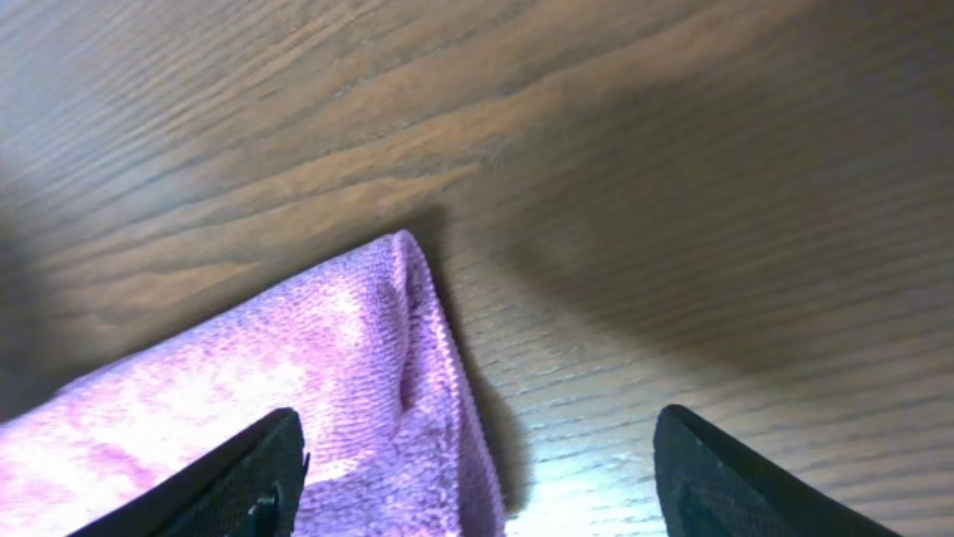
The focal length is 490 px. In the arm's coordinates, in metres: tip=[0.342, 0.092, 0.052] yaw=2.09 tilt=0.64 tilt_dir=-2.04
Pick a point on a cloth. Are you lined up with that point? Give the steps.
Cloth: pixel (336, 349)
Spot straight below the gripper: (548, 395)
Gap right in the picture ≈ -0.069 m
Gap up in the picture ≈ 0.013 m
Picture right, in the arm's axes = (cos(yaw), sin(yaw)) = (cos(2.09), sin(2.09)) = (-0.496, 0.868)
Picture up, in the arm's axes = (-sin(yaw), cos(yaw)) = (-0.868, -0.496)
Move = gap right × picture right + gap up × picture up = -0.069 × (-0.496, 0.868) + 0.013 × (-0.868, -0.496) = (0.023, -0.066) m
Target = tip + move = (0.342, 0.092) + (0.023, -0.066) = (0.365, 0.026) m
Distance to move = √(0.023² + (-0.066)²) = 0.070 m
Lined up (within 0.02 m)? 0.070 ≥ 0.02, so no
